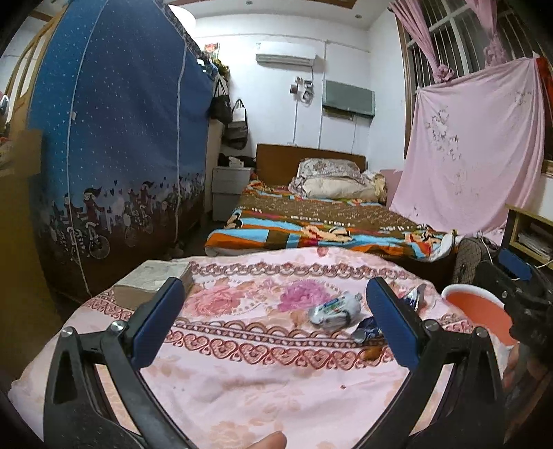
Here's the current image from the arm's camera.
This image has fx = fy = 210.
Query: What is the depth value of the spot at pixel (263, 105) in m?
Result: 2.46 m
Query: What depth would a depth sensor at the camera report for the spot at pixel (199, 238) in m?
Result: 1.74 m
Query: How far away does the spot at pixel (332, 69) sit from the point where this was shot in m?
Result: 2.31 m
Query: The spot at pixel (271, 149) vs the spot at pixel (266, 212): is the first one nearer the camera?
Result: no
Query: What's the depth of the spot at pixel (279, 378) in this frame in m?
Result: 0.16 m
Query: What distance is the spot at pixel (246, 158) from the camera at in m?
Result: 2.51 m
